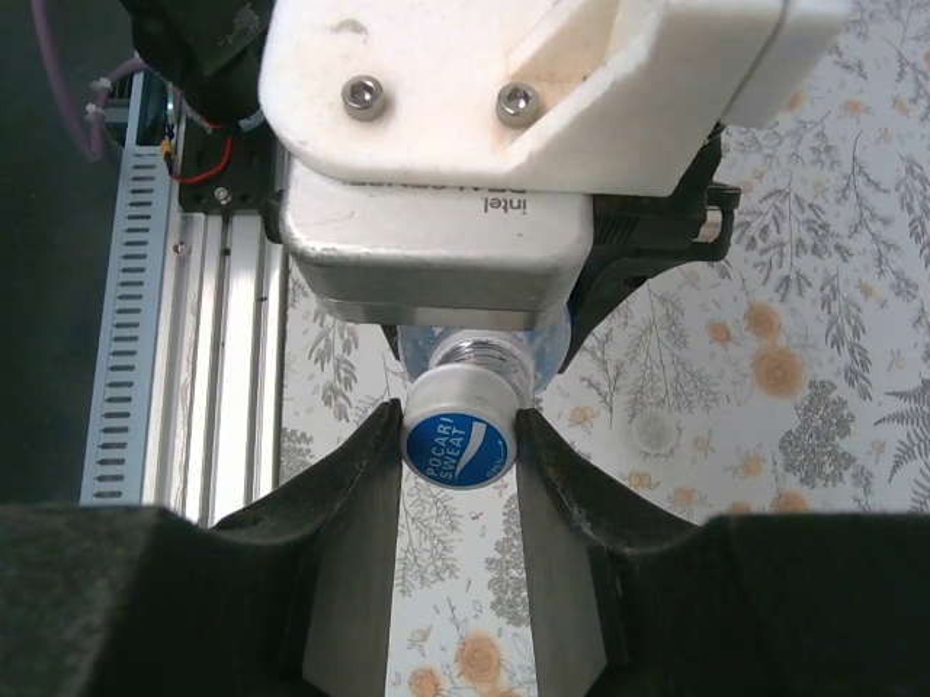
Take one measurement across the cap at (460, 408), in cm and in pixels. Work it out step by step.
Actual size: about 3.1 cm
Edges: (455, 488), (463, 365)
Size in the image = sqrt((463 - 455)^2 + (488 - 365)^2) = 123 px
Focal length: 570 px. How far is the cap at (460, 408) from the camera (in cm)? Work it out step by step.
Depth = focal length * actual size / size in the image = 570 * 3.1 / 123 = 14.4 cm
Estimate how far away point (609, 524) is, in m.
0.074
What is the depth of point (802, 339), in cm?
45.4
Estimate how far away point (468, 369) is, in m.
0.144
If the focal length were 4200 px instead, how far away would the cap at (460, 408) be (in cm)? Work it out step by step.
Depth = focal length * actual size / size in the image = 4200 * 3.1 / 123 = 105.9 cm
